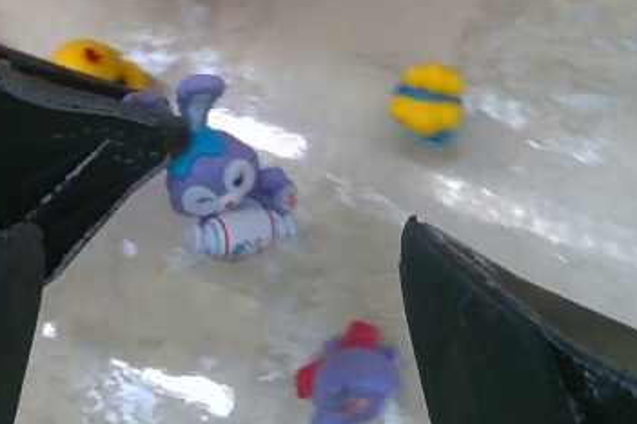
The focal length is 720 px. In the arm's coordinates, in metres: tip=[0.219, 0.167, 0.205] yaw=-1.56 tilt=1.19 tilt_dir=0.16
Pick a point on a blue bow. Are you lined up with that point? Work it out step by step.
Blue bow: pixel (207, 142)
Spot straight below the gripper: (367, 302)
Gap right in the picture ≈ -0.035 m
Gap up in the picture ≈ 0.048 m
Picture right, in the arm's axes = (cos(yaw), sin(yaw)) = (cos(-1.56), sin(-1.56)) = (0.011, -1.000)
Picture up, in the arm's axes = (-sin(yaw), cos(yaw)) = (1.000, 0.011)
Move = gap right · picture right + gap up · picture up = -0.035 · (0.011, -1.000) + 0.048 · (1.000, 0.011) = (0.048, 0.036) m
New position = tip + move = (0.219, 0.167) + (0.048, 0.036) = (0.267, 0.203) m
Distance to move = √(0.048² + 0.036²) = 0.060 m
Lined up (within 0.02 m)? 0.060 ≥ 0.02, so no
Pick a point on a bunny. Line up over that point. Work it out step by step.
Bunny: pixel (216, 178)
Spot straight below the gripper: (367, 302)
Gap right in the picture ≈ -0.035 m
Gap up in the picture ≈ 0.036 m
Picture right, in the arm's axes = (cos(yaw), sin(yaw)) = (cos(-1.56), sin(-1.56)) = (0.011, -1.000)
Picture up, in the arm's axes = (-sin(yaw), cos(yaw)) = (1.000, 0.011)
Move = gap right · picture right + gap up · picture up = -0.035 · (0.011, -1.000) + 0.036 · (1.000, 0.011) = (0.036, 0.035) m
New position = tip + move = (0.219, 0.167) + (0.036, 0.035) = (0.255, 0.202) m
Distance to move = √(0.036² + 0.035²) = 0.050 m
Lined up already (within 0.02 m)? 0.050 ≥ 0.02, so no
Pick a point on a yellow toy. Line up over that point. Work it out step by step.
Yellow toy: pixel (425, 102)
Spot straight below the gripper: (367, 302)
Gap right in the picture ≈ 0.036 m
Gap up in the picture ≈ 0.075 m
Picture right, in the arm's axes = (cos(yaw), sin(yaw)) = (cos(-1.56), sin(-1.56)) = (0.011, -1.000)
Picture up, in the arm's axes = (-sin(yaw), cos(yaw)) = (1.000, 0.011)
Move = gap right · picture right + gap up · picture up = 0.036 · (0.011, -1.000) + 0.075 · (1.000, 0.011) = (0.075, -0.035) m
New position = tip + move = (0.219, 0.167) + (0.075, -0.035) = (0.294, 0.132) m
Distance to move = √(0.075² + (-0.035)²) = 0.083 m
Lined up already (within 0.02 m)? 0.083 ≥ 0.02, so no
